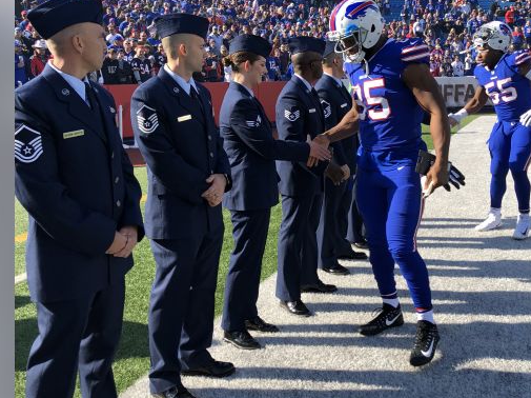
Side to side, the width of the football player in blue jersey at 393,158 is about 0.57 m.
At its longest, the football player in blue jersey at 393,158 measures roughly 1.76 m.
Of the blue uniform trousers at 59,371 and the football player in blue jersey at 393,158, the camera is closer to the blue uniform trousers.
